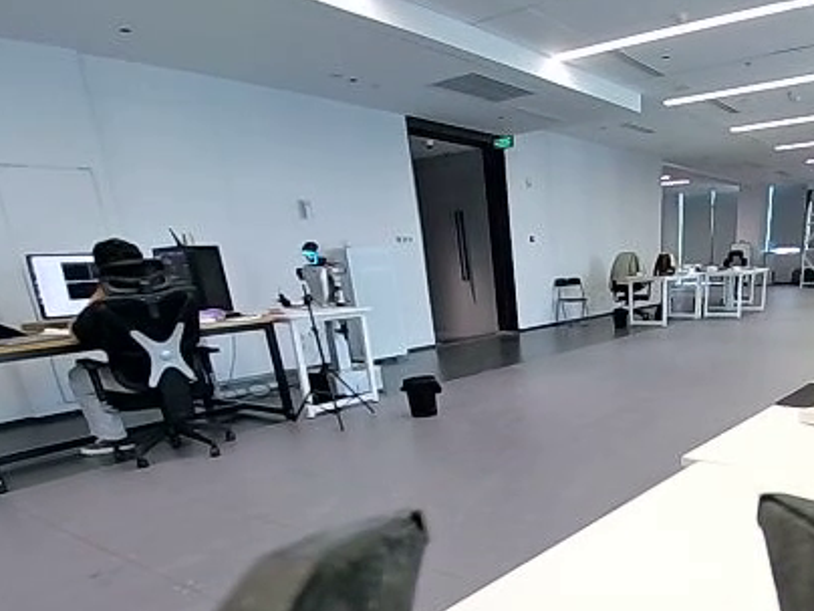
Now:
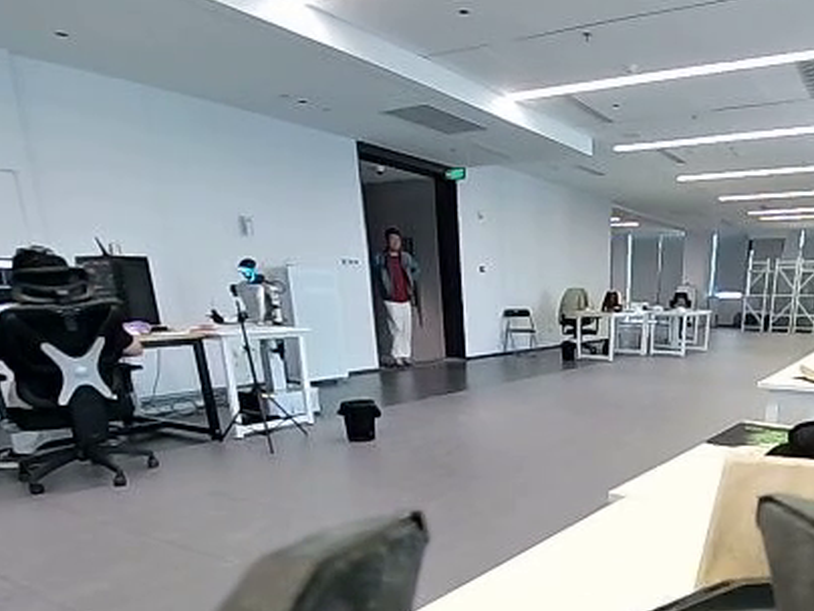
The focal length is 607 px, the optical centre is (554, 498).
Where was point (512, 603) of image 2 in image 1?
[602, 563]
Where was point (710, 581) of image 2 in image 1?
out of view
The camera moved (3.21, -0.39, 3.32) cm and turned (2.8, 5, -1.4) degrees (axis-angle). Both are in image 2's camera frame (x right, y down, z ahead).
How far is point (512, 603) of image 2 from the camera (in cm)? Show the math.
Same point in image 1: (602, 563)
Lens distortion: small
Without the rotation = (602, 563) rotated by (-2.8, -5, 1.4) degrees = (547, 593)
Shift in x = 547 − 512 = 35 px
Pixels from centre = 547 − 554 = -7 px
Depth = (focal length × move right − pixels from centre × move ahead) / shift = (607 × 3.21 − (-7) × 3.32) / 35 = (1948.47 − (-23.24)) / 35 = 1971.71 / 35 = 56.3 cm
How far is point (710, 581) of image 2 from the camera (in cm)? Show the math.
Same point in image 1: out of view, so can't triangulate
Estimated depth ≈ 18.3 cm
